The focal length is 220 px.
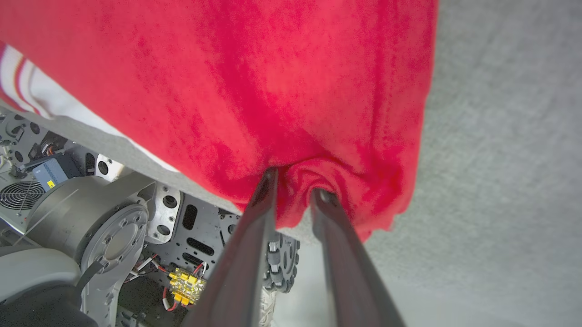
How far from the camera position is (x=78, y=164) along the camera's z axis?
442 millimetres

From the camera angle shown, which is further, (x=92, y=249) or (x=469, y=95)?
(x=92, y=249)

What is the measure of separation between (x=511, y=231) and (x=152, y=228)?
0.53m

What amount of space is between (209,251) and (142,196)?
0.17 m

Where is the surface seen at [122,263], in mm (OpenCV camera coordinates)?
(-302, 188, 389)

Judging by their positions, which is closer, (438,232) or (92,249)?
(438,232)

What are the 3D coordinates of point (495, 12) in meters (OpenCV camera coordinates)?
(0.067, -0.048, 0.068)

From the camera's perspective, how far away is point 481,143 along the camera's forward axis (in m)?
0.09

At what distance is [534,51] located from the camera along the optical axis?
0.07m

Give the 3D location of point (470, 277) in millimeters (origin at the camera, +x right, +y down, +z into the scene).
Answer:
(94, 61, 110)

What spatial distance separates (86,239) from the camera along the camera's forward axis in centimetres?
29.0

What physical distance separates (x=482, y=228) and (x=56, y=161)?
640mm

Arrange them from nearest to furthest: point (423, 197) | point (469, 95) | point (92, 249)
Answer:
point (469, 95) < point (423, 197) < point (92, 249)

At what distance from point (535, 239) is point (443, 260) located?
3.9 centimetres

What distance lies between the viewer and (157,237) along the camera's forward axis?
0.45m

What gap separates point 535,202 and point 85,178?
50.2cm

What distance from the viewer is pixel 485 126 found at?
84mm

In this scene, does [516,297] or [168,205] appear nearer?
[516,297]

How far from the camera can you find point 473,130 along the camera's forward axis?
86 mm

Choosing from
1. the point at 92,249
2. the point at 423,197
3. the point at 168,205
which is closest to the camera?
the point at 423,197

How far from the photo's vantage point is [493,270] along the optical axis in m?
0.11

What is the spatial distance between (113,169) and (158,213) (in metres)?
0.11

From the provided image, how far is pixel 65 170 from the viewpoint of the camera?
431 mm
